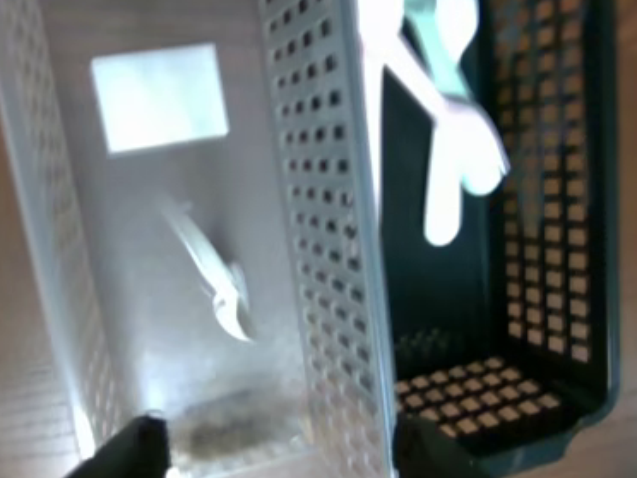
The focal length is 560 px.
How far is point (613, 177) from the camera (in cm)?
25.2
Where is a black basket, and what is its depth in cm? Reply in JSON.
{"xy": [504, 297], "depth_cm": 32.7}
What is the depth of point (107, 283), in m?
0.282
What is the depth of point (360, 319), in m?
0.238
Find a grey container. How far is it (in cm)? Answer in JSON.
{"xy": [83, 0], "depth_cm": 25.9}
